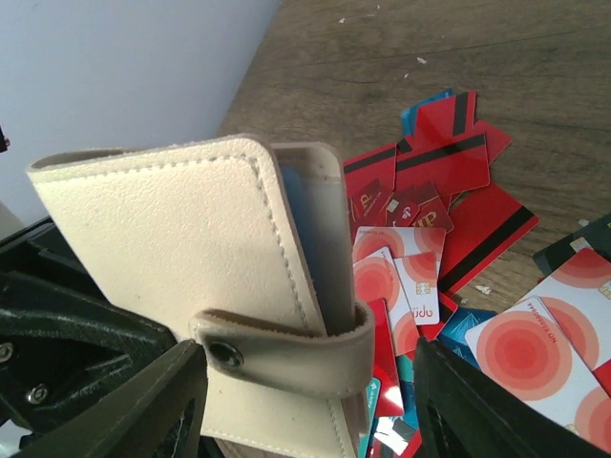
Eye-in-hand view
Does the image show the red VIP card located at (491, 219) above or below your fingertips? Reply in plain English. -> In the image, the red VIP card located at (491, 219) is above the fingertips.
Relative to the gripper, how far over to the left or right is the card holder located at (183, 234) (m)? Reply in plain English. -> The off-center distance of the card holder located at (183, 234) from the gripper centerline is 0.03 meters to the left.
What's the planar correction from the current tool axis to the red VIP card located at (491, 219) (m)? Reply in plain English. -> To center the red VIP card located at (491, 219) on the tool axis, the gripper moves 0.14 meters to the right and 0.04 meters down.
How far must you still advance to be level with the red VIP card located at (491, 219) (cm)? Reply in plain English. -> The along-axis distance from the fingertips to the red VIP card located at (491, 219) works out to 18 centimeters.
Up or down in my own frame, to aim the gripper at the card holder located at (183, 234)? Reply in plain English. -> To aim directly at the card holder located at (183, 234), the end effector must shift, in its own frame, up.
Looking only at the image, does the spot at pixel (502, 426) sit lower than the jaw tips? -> Yes.
